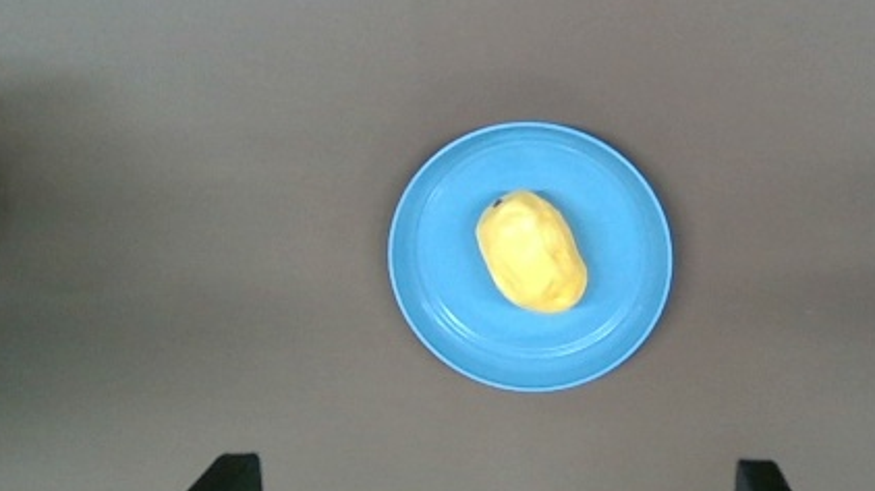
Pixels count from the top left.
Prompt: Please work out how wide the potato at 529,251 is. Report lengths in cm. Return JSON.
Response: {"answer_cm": 5.9}

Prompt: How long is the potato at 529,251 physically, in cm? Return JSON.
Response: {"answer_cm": 8.7}

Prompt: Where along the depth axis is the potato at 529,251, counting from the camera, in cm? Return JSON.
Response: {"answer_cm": 52.6}

